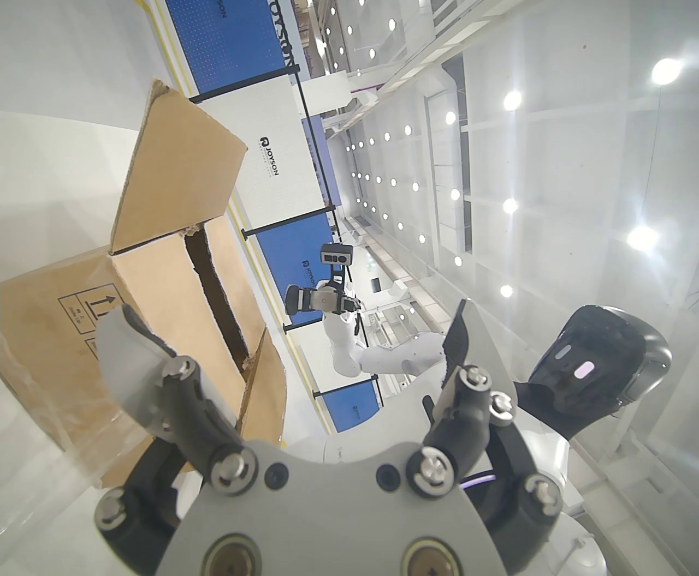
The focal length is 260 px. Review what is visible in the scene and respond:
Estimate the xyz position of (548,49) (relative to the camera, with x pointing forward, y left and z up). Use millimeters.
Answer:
(3711, -3400, 3867)

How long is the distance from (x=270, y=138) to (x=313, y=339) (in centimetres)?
260.9

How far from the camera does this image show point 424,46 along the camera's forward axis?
4941mm

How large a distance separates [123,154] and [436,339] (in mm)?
823

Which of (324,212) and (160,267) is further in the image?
(324,212)

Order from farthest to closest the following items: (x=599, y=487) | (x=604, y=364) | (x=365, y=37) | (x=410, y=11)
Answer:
1. (x=365, y=37)
2. (x=410, y=11)
3. (x=599, y=487)
4. (x=604, y=364)

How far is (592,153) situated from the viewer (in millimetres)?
3705

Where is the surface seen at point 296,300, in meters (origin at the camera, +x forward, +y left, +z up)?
(0.509, 0.073, -0.014)

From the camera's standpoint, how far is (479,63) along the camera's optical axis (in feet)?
15.766

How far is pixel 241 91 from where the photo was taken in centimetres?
239.9

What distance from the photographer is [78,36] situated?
109.6 cm

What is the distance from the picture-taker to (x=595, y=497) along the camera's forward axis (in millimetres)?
4286

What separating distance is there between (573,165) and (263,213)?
494.2 centimetres

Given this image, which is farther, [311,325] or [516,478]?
[311,325]

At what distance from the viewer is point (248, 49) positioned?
2255 mm

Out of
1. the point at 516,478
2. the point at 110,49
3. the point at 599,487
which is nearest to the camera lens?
the point at 516,478

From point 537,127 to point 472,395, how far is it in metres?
6.190

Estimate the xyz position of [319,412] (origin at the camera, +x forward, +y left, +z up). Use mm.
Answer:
(4123, 229, -1890)

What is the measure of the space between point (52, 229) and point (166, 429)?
0.374 meters

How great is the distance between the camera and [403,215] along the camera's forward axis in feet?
27.487

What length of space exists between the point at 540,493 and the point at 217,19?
338.6 centimetres

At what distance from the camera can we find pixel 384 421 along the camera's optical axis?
1.912 ft

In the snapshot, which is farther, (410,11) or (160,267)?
(410,11)
